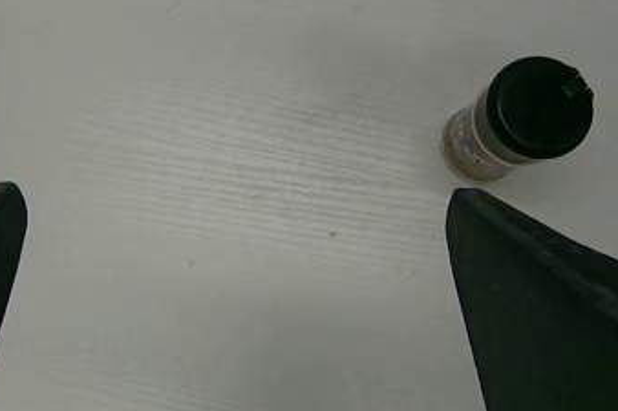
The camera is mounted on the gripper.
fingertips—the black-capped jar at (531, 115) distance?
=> 0.163 m.
